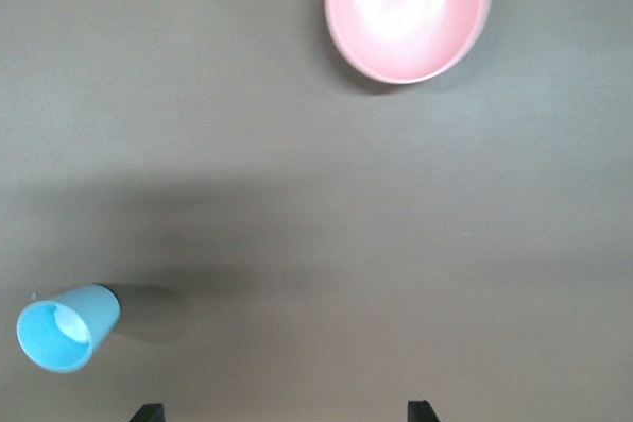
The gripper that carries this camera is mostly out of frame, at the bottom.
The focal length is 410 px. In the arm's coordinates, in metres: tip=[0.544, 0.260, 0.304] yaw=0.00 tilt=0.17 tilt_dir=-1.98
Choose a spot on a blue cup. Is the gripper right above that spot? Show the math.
Blue cup: pixel (62, 328)
Going straight down, the gripper lands at: (321, 237)
Error right in the image ~ -0.291 m
Error up in the image ~ -0.096 m
Image right, in the arm's axes = (cos(yaw), sin(yaw)) = (cos(0.00), sin(0.00)) = (1.000, 0.000)
Image up, in the arm's axes = (-sin(yaw), cos(yaw)) = (0.000, 1.000)
Move = error right * image right + error up * image up = -0.291 * (1.000, 0.000) + (-0.096) * (0.000, 1.000) = (-0.291, -0.096) m
New position = tip + move = (0.544, 0.260) + (-0.291, -0.096) = (0.253, 0.164) m
Length of the move = sqrt((-0.291)**2 + (-0.096)**2) = 0.306 m
Lined up (within 0.02 m)? 0.306 >= 0.02, so no
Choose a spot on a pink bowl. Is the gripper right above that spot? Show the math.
Pink bowl: pixel (399, 41)
Going straight down, the gripper lands at: (321, 237)
Error right in the image ~ 0.077 m
Error up in the image ~ 0.194 m
Image right, in the arm's axes = (cos(yaw), sin(yaw)) = (cos(0.00), sin(0.00)) = (1.000, 0.000)
Image up, in the arm's axes = (-sin(yaw), cos(yaw)) = (0.000, 1.000)
Move = error right * image right + error up * image up = 0.077 * (1.000, 0.000) + 0.194 * (0.000, 1.000) = (0.077, 0.194) m
New position = tip + move = (0.544, 0.260) + (0.077, 0.194) = (0.621, 0.454) m
Length of the move = sqrt(0.077**2 + 0.194**2) = 0.209 m
Lined up (within 0.02 m)? 0.209 >= 0.02, so no
